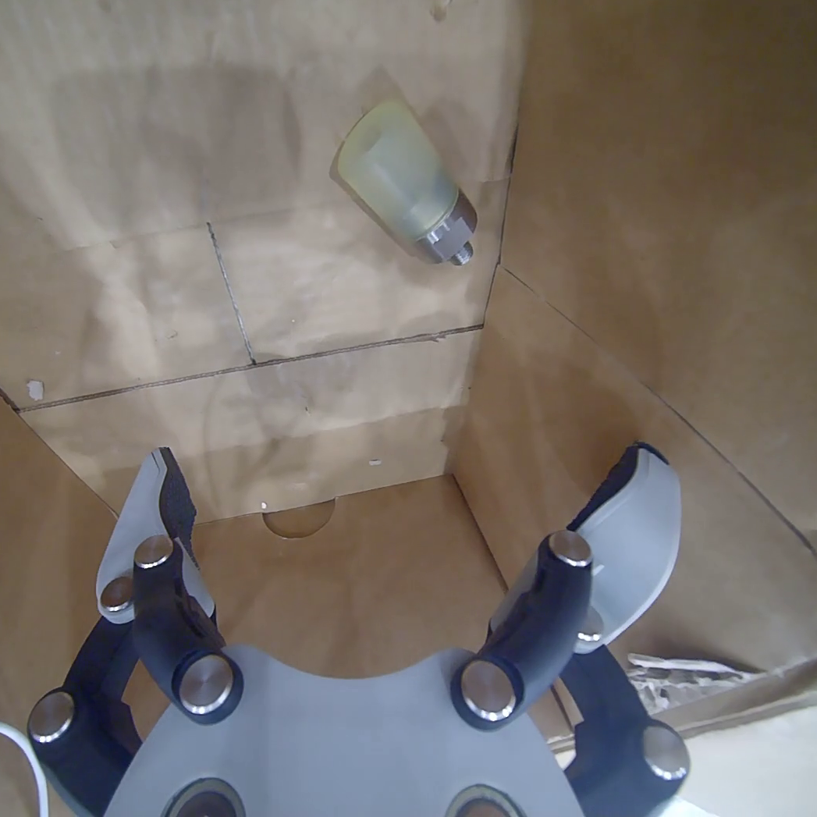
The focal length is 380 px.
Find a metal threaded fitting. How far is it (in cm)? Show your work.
Position in the image: (397, 193)
Edges: (378, 221), (441, 164)
Size in the image = √((441 - 378)² + (221 - 164)²) = 85 px
True size ≈ 2.9 cm
Distance = focal length × true size / size in the image = 380 × 2.9 / 85 = 13.0 cm
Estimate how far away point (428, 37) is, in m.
0.101
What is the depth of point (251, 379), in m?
0.181
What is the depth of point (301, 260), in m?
0.144
